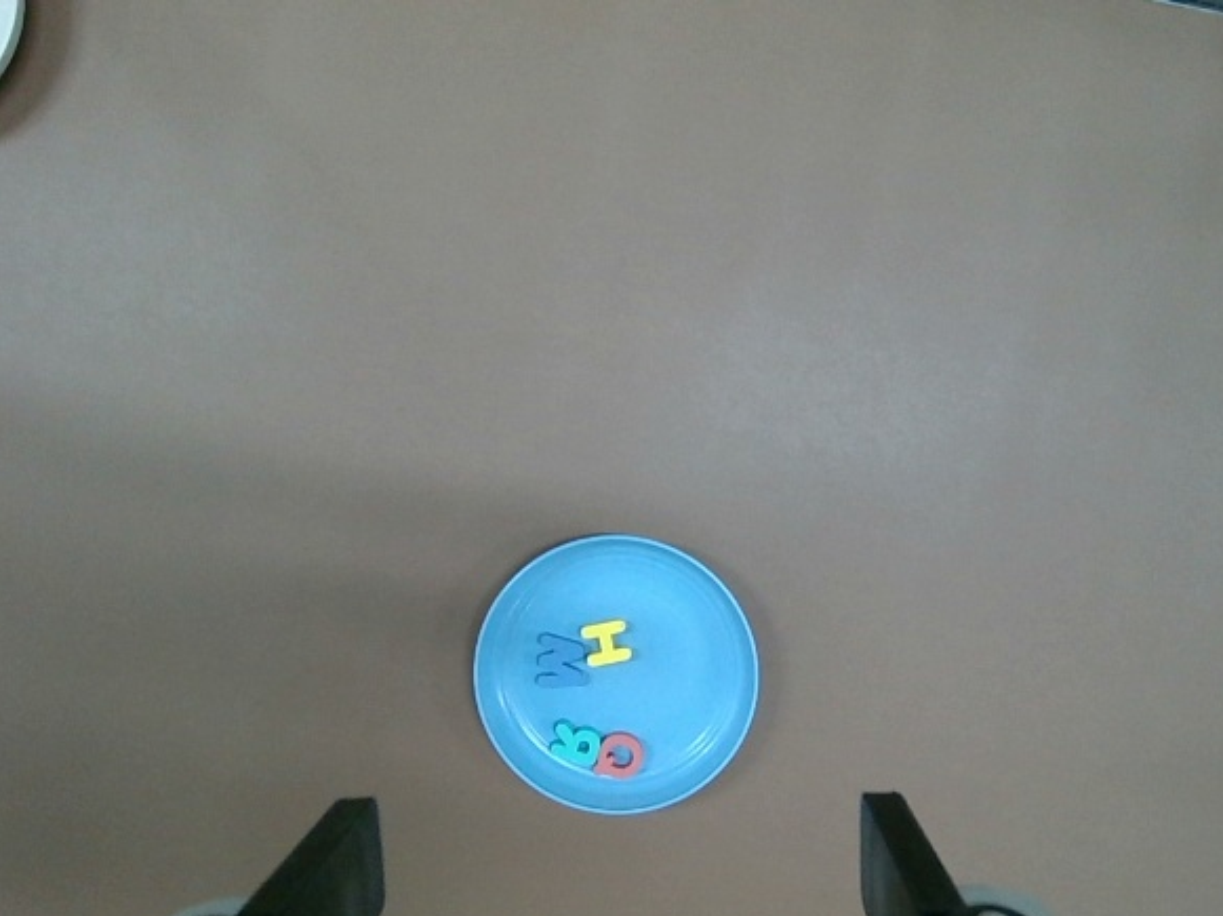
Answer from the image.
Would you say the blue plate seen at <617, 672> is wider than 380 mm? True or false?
false
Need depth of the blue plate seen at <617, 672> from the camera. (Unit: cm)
58.2 cm
